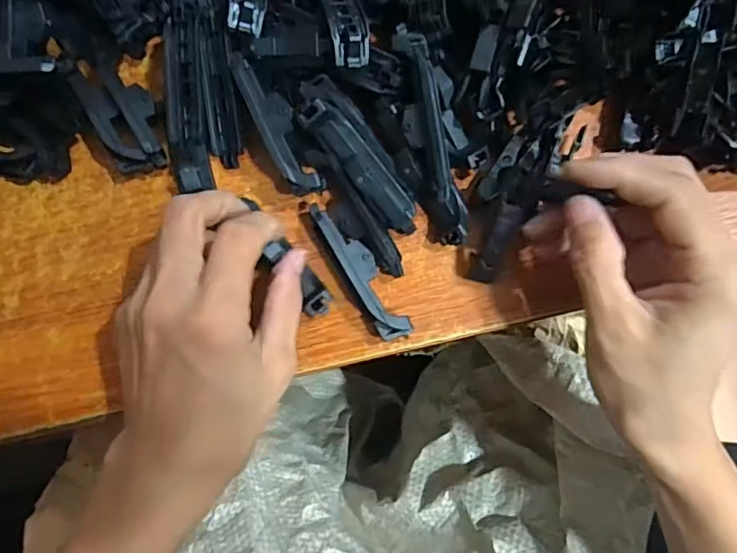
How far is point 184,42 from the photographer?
270 mm

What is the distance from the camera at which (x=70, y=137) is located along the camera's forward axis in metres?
0.287

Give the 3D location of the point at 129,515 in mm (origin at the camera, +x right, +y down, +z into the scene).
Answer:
(-96, 96, 223)

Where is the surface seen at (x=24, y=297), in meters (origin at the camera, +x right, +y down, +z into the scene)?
(-0.172, 0.010, 0.278)

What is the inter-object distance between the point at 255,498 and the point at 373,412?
220mm

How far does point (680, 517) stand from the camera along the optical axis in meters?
0.245

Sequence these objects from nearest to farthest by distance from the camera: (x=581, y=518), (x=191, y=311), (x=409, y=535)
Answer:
1. (x=191, y=311)
2. (x=581, y=518)
3. (x=409, y=535)

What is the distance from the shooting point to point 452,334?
27.0cm

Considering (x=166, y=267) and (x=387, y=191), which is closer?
(x=166, y=267)

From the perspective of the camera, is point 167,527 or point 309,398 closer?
point 167,527

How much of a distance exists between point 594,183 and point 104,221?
0.231 metres

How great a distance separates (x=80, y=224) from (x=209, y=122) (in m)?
0.084

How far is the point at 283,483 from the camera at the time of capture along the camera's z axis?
15.31 inches

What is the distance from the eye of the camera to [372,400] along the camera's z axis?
1.864 feet

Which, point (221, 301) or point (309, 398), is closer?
point (221, 301)

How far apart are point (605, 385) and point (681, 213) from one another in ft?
0.234

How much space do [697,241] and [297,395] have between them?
394 millimetres

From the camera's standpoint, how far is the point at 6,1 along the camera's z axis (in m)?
0.261

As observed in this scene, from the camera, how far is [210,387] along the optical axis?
0.212 m

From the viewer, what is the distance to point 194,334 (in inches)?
8.14

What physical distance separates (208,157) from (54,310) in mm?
108

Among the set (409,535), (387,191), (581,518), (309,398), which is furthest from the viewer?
(309,398)

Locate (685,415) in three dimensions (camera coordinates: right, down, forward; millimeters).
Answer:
(121, 53, 215)
